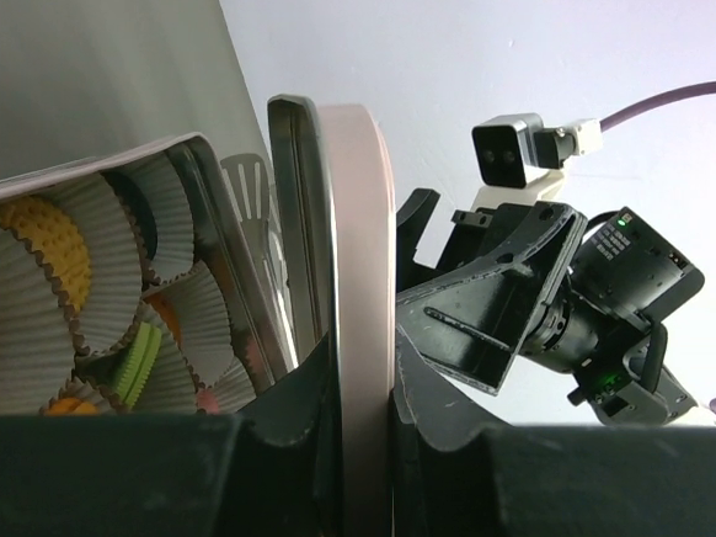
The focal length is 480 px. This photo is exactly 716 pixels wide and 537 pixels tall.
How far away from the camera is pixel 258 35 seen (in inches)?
22.32

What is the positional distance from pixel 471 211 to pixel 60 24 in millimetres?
255

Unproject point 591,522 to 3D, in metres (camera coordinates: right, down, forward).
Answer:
(0.015, 0.016, 0.030)

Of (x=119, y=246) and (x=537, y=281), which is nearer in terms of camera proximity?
(x=119, y=246)

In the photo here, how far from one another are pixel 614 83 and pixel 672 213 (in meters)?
0.204

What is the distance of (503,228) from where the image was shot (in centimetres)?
28.0

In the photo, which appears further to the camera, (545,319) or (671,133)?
(671,133)

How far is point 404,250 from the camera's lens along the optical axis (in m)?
0.332

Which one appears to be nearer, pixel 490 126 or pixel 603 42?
pixel 490 126

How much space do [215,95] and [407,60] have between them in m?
0.255

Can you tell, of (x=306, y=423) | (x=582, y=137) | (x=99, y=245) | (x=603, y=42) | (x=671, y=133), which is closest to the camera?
(x=306, y=423)

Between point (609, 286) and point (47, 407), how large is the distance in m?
0.301

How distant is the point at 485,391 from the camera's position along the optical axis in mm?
238

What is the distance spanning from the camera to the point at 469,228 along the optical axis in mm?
318

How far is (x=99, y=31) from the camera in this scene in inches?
10.46

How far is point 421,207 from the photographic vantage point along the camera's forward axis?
0.332 metres

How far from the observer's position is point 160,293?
0.254 meters

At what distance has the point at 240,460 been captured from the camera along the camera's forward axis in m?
0.041

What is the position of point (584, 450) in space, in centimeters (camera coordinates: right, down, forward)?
(1.6, 1.2, 3.2)

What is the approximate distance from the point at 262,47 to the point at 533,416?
675 mm

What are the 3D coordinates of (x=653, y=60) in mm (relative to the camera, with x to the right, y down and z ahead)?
(355, -249, 568)

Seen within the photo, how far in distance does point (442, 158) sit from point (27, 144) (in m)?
0.506

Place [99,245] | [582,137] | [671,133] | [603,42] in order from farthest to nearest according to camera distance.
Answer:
[671,133] > [603,42] > [582,137] > [99,245]
